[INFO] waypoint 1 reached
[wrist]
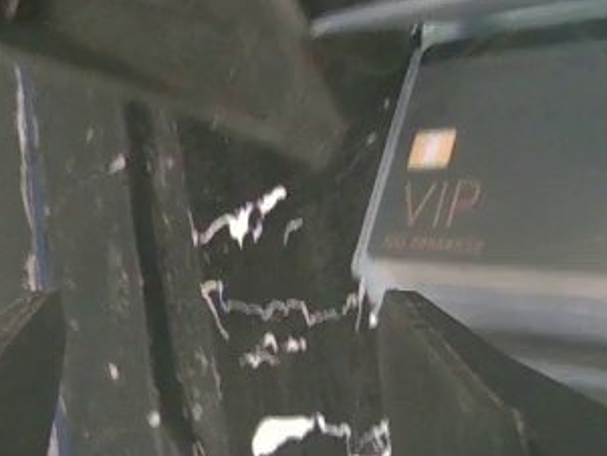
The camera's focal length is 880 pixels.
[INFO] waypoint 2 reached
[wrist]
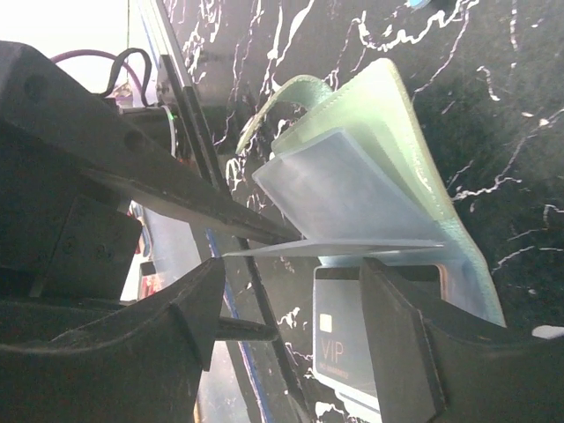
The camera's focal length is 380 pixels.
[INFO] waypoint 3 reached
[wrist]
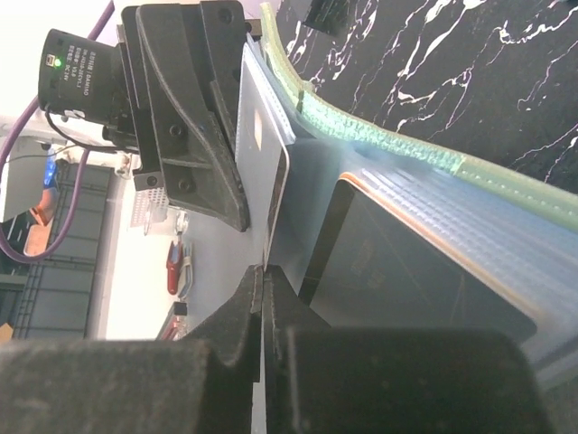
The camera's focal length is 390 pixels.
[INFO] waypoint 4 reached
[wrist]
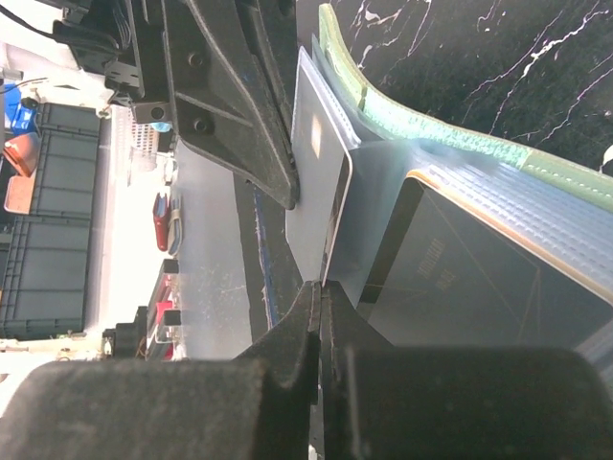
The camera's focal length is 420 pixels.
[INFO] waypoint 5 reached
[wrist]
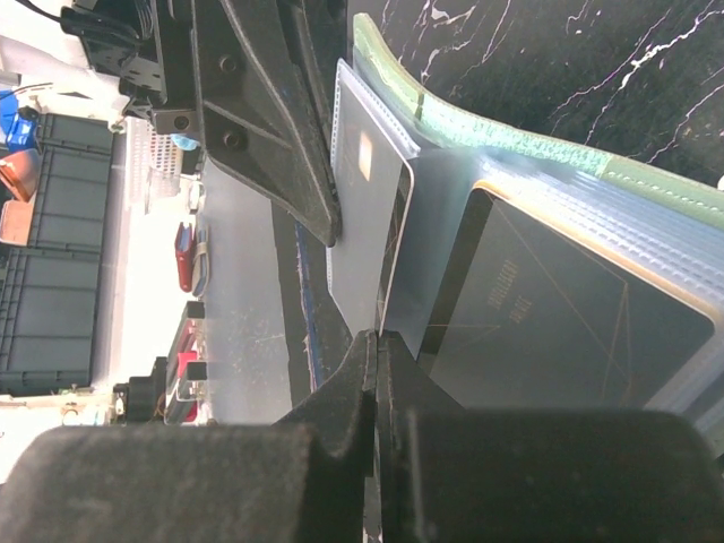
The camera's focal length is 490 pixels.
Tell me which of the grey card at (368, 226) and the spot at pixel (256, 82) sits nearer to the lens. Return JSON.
{"result": "grey card at (368, 226)"}
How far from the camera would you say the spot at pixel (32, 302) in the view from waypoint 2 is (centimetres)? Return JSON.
{"result_cm": 11.3}
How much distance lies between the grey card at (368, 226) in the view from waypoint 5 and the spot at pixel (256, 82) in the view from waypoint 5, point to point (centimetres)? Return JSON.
{"result_cm": 8.7}
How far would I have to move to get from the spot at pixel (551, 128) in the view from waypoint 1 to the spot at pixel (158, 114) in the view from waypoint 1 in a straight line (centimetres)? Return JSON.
{"result_cm": 16.9}
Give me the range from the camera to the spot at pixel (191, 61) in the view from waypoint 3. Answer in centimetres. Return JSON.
{"result_cm": 19.0}
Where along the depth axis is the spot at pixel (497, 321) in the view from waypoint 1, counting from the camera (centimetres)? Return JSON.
{"result_cm": 18.1}
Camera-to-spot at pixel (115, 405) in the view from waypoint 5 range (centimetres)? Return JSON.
{"result_cm": 101.1}
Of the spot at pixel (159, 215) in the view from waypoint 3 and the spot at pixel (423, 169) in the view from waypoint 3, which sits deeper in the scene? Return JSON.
{"result": "spot at pixel (159, 215) in the view from waypoint 3"}
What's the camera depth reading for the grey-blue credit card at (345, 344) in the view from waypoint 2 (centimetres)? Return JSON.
{"result_cm": 17.6}
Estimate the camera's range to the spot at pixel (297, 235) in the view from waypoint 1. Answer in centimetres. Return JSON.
{"result_cm": 25.2}
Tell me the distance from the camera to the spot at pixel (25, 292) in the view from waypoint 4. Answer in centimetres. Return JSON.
{"result_cm": 209.4}
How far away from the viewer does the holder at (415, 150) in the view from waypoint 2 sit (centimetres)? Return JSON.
{"result_cm": 12.5}
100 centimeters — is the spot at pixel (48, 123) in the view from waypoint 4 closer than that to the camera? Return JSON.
{"result": false}
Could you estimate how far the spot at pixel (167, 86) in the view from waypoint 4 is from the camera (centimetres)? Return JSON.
{"result_cm": 20.1}
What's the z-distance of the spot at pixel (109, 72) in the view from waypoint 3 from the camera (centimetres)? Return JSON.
{"result_cm": 26.0}
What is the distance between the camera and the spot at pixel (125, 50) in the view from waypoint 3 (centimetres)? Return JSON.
{"result_cm": 20.5}
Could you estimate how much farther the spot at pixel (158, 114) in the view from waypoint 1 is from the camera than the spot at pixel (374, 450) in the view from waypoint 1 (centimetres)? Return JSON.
{"result_cm": 8.5}
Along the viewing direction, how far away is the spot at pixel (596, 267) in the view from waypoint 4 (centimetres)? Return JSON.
{"result_cm": 8.5}
